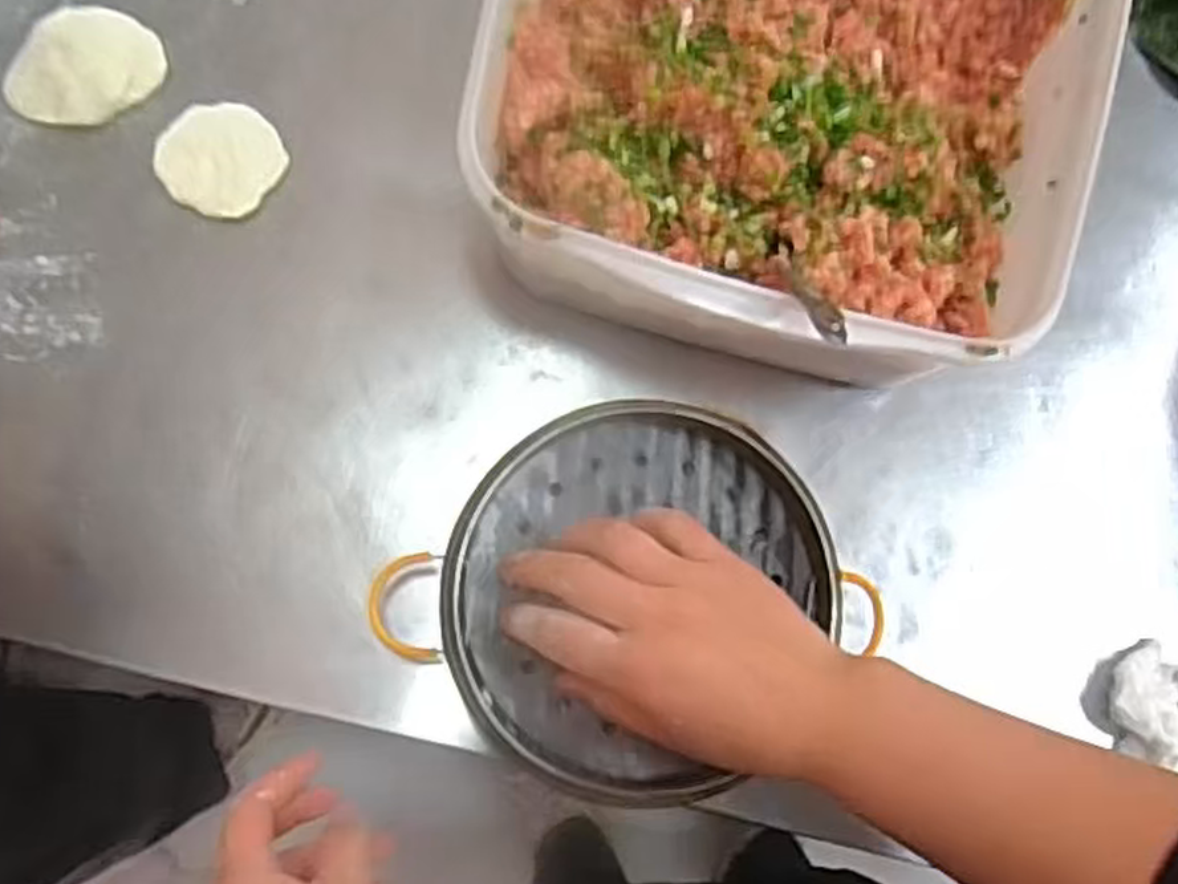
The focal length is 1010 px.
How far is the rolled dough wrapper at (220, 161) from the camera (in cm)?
48.7
